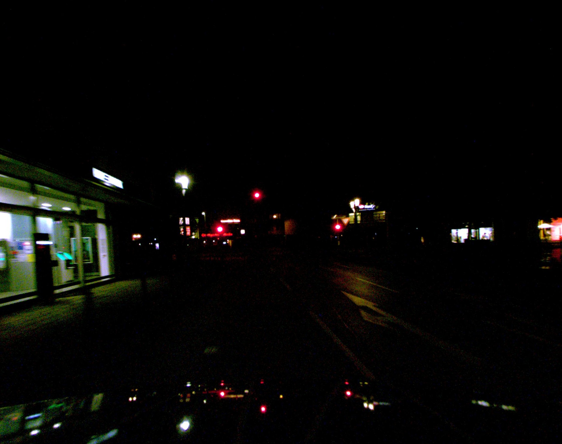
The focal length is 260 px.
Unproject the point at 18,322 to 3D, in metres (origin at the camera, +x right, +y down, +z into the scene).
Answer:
(-5.97, 2.27, 5.23)

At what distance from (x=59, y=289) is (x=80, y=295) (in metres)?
0.71

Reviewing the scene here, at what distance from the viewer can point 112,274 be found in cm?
1075

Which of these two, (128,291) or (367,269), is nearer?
(128,291)

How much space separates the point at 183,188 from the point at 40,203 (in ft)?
16.4

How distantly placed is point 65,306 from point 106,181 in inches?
155

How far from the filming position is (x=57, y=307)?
21.6ft

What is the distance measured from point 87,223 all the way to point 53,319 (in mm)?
4874

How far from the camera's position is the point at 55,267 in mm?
7651

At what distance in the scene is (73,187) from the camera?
22.9 ft

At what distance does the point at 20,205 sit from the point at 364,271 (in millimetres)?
15059

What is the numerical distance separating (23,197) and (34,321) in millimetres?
4406

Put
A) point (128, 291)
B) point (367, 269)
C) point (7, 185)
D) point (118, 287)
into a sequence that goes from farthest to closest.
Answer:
point (367, 269)
point (118, 287)
point (128, 291)
point (7, 185)

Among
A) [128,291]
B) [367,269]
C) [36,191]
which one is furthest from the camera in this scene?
[367,269]

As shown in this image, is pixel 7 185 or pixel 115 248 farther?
pixel 115 248

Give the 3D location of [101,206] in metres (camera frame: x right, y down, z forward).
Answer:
(-7.82, -0.68, 10.93)

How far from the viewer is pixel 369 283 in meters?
10.1

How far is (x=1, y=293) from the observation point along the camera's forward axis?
851cm

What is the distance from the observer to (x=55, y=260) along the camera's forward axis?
7679mm

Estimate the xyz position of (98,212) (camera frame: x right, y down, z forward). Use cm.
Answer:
(-789, -42, 1079)

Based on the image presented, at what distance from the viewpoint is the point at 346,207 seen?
50.6 m

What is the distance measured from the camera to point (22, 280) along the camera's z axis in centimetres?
900

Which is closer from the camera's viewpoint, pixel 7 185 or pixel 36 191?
pixel 7 185
